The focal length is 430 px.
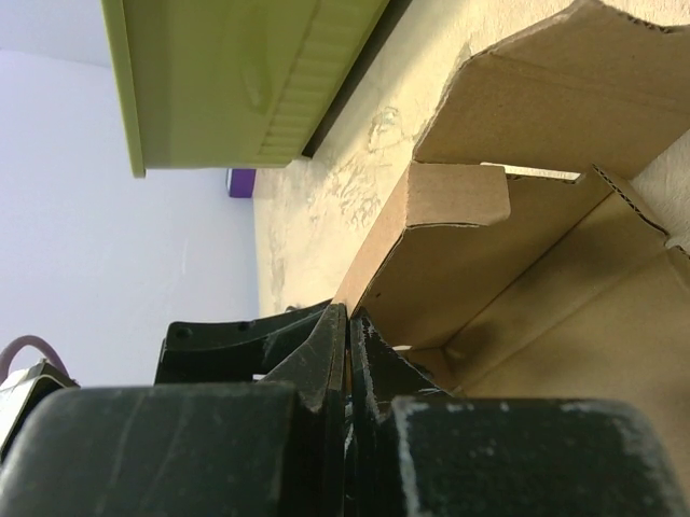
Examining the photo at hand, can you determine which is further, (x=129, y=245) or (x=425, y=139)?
(x=129, y=245)

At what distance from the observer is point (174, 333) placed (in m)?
0.224

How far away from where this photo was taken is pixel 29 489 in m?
0.029

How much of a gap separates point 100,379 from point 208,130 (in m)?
0.482

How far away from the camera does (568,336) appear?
154 mm

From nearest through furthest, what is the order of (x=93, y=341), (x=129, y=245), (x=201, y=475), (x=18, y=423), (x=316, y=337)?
(x=201, y=475)
(x=316, y=337)
(x=18, y=423)
(x=93, y=341)
(x=129, y=245)

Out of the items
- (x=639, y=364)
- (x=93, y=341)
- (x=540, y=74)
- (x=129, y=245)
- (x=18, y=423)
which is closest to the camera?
(x=540, y=74)

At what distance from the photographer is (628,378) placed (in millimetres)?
135

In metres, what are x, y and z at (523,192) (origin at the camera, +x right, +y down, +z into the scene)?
(0.048, -0.021, 0.119)

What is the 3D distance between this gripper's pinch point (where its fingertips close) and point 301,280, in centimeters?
33.8

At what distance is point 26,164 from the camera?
649 millimetres

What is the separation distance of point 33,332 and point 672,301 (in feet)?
2.445

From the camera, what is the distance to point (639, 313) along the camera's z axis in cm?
13.2

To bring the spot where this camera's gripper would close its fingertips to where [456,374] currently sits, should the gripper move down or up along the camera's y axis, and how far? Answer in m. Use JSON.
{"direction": "down", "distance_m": 0.036}

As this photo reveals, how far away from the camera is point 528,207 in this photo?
0.127 meters

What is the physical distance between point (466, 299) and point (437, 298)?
19 millimetres

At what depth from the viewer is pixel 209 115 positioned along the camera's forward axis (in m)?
0.319

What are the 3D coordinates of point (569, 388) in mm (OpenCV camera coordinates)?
(79, 45, 154)

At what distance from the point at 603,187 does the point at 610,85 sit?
48 millimetres

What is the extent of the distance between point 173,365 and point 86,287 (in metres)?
0.533

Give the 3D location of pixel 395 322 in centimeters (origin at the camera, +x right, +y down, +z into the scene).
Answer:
(1.6, 2.3, 16.7)

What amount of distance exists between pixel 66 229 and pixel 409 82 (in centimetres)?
62.1

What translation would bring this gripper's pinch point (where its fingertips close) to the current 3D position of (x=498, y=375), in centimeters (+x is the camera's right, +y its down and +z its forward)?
(6.5, 3.0, 3.5)

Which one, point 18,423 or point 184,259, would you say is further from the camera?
point 184,259

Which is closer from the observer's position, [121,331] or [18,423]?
[18,423]

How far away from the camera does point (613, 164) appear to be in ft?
0.409

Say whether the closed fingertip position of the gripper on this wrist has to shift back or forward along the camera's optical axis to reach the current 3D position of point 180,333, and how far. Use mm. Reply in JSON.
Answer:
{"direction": "forward", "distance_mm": 75}
